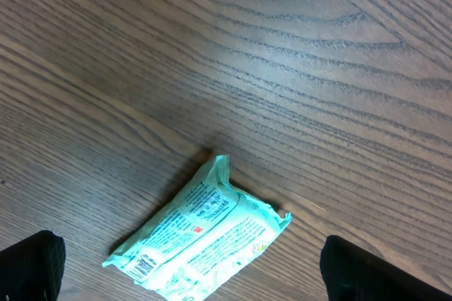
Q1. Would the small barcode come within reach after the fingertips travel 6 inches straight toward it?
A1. Yes

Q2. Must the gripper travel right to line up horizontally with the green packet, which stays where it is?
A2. Yes

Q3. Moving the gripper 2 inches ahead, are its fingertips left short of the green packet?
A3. Yes

